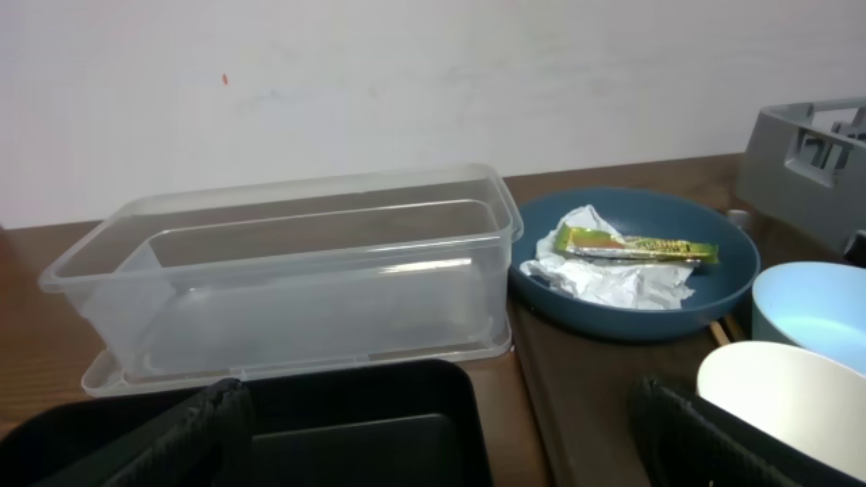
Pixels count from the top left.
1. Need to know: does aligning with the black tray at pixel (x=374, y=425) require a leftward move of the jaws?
yep
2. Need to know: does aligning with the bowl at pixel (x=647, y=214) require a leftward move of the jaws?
nope
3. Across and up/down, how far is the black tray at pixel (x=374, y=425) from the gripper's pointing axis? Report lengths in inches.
left by 1.6 inches and down by 6.4 inches
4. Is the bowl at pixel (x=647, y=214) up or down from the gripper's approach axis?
down
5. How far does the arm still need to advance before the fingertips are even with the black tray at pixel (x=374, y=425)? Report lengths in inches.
approx. 5.4 inches
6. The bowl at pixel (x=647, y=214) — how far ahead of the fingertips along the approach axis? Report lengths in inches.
approx. 13.2 inches
